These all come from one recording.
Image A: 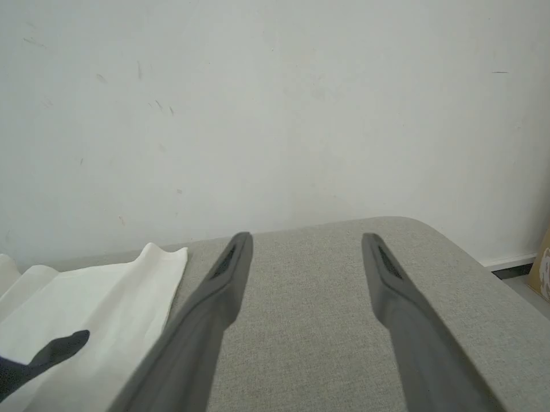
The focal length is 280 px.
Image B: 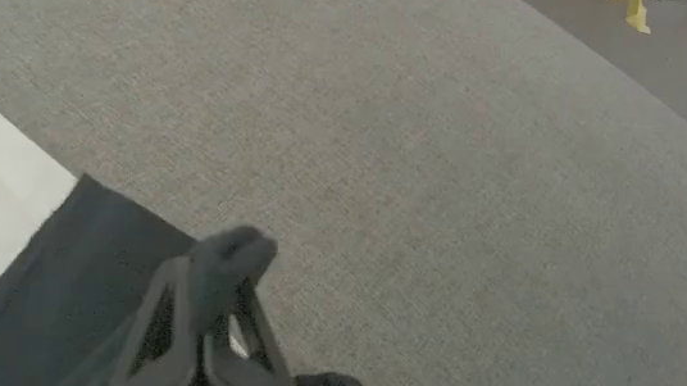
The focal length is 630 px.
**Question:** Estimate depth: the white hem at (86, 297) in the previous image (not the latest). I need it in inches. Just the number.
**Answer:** 13.8

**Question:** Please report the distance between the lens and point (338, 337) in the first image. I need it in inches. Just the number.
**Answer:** 9.9

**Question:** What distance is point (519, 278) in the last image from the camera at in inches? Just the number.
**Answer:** 11.9

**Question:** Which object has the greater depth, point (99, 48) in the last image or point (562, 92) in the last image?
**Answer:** point (562, 92) in the last image

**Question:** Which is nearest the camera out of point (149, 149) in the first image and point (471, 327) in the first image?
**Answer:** point (471, 327) in the first image

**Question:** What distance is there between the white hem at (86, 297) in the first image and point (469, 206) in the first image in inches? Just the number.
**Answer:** 30.5

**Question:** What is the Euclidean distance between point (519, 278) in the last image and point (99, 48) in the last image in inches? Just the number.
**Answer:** 8.7

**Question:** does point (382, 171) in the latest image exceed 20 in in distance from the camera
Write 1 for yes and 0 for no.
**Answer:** 0

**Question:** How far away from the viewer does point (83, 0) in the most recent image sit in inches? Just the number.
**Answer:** 12.0

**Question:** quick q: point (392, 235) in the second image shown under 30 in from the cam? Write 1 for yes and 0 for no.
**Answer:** 1

